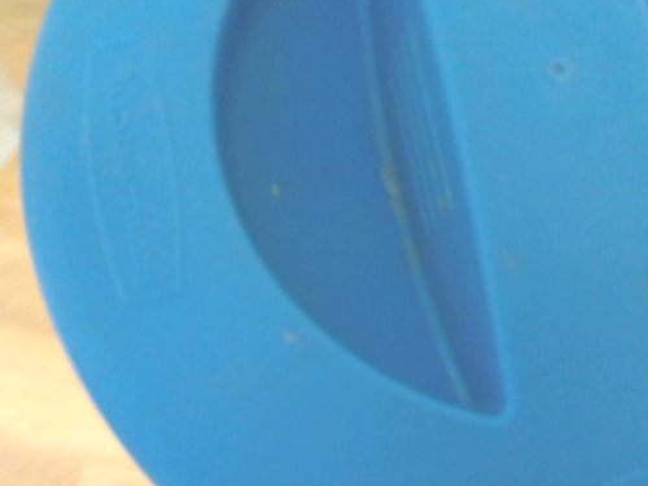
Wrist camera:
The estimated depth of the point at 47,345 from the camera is 42.5 centimeters.
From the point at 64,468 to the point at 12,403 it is 4.4 centimeters.
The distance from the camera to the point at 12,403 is 41.8 centimeters.
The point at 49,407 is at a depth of 42.0 centimeters.
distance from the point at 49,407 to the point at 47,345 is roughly 3.3 centimeters
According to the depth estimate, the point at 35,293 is 42.9 centimeters from the camera.
